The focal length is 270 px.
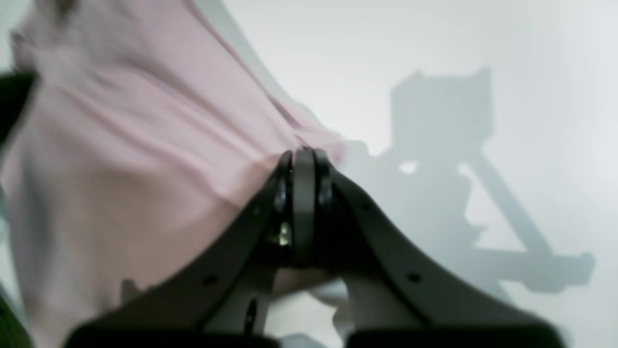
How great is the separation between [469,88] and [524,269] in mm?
88

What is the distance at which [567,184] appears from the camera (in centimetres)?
11.8

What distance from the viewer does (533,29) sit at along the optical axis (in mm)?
121

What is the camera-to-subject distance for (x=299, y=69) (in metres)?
0.142

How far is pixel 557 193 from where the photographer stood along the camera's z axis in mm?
118

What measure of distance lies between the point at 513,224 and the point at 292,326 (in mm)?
122

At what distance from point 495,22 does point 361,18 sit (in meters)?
0.063

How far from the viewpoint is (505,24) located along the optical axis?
0.123 metres

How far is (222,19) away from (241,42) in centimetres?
1.8

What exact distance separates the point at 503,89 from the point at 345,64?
7.5cm

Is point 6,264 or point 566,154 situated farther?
point 6,264

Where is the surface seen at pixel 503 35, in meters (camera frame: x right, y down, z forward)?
(0.091, -0.065, 0.123)

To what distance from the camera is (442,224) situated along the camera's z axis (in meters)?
0.128

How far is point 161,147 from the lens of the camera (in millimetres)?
138

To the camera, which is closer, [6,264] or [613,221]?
[613,221]

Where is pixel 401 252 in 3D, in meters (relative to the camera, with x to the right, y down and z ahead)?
(0.022, 0.018, 0.063)

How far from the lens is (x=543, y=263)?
120mm

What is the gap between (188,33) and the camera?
150 millimetres

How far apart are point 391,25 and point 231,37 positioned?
87 mm

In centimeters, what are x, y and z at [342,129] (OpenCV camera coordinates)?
(1.7, -2.3, 13.7)
